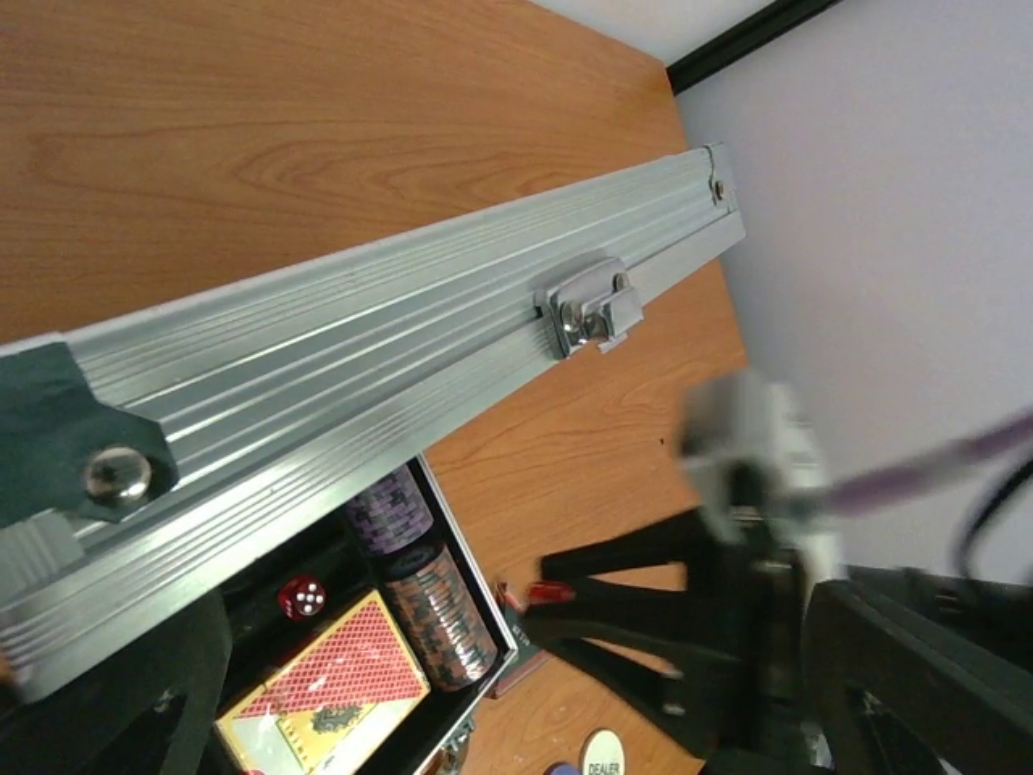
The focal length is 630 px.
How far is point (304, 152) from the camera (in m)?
0.38
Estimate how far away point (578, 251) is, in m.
0.14
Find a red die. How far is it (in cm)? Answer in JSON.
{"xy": [302, 596], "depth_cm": 29.7}
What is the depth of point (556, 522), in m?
0.47
